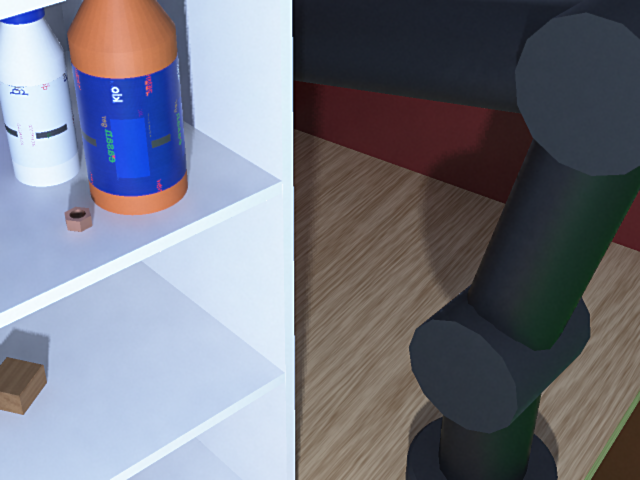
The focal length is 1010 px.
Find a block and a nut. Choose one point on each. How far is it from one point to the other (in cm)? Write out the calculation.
Block: at (20, 384), depth ~ 77.6 cm
Nut: at (78, 219), depth ~ 65.6 cm
Difference in the image plane ~ 14.4 cm
Depth difference = 77.6 - 65.6 = 12.0 cm
Straight-line distance = sqrt(difference in the image plane**2 + depth difference**2) = sqrt(14.4**2 + 12.0**2) = 18.7 cm
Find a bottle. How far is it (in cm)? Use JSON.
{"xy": [36, 101], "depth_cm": 66.6}
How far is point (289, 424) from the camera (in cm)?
85.7
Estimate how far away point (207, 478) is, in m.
0.965
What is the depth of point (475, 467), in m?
0.900
